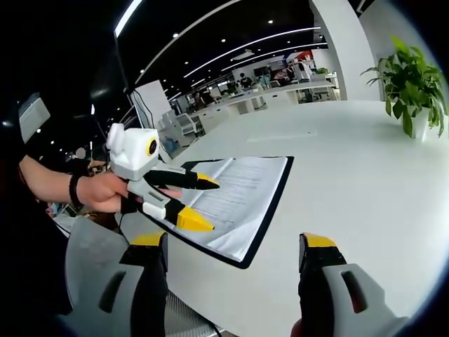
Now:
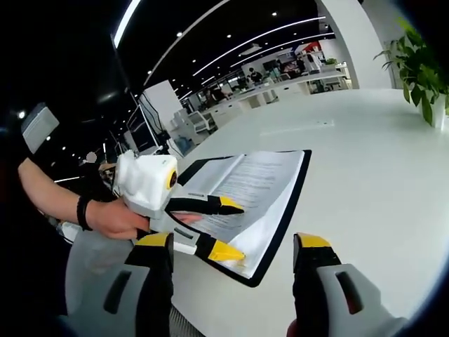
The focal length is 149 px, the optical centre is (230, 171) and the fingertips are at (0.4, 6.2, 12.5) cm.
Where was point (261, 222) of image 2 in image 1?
[248, 217]
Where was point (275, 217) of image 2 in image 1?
[260, 214]
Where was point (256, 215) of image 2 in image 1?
[244, 211]
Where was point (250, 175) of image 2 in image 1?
[238, 176]
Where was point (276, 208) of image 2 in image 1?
[261, 206]
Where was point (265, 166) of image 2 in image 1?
[252, 168]
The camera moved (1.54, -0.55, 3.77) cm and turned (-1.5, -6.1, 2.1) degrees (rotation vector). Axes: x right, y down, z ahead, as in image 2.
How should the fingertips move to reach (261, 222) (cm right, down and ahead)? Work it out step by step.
Match in image 1: (248, 217)
Lens distortion: small
Without the rotation = (248, 217) rotated by (1.5, 6.1, -2.1) degrees = (266, 213)
Parallax in y = 213 - 222 = -9 px, too small to triangulate
Depth ≈ 21.6 cm
Right of the camera ≈ 4.7 cm
Down from the camera ≈ 7.9 cm
From the fingertips = (right, down, depth) - fingertips = (4.7, 7.9, 21.6) - (0.4, 6.2, 12.5) = (4.3, 1.7, 9.1) cm
Would the fingertips close on that exact spot? no
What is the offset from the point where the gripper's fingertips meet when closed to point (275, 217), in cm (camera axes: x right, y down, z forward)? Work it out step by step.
Match in image 1: (260, 214)
Lens distortion: small
Without the rotation = (260, 214) rotated by (1.5, 6.1, -2.1) degrees = (278, 210)
Parallax in y = 210 - 217 = -7 px, too small to triangulate
Depth ≈ 21.4 cm
Right of the camera ≈ 6.9 cm
Down from the camera ≈ 7.2 cm
From the fingertips = (right, down, depth) - fingertips = (6.9, 7.2, 21.4) - (0.4, 6.2, 12.5) = (6.5, 1.0, 8.9) cm
Would the fingertips close on that exact spot? no
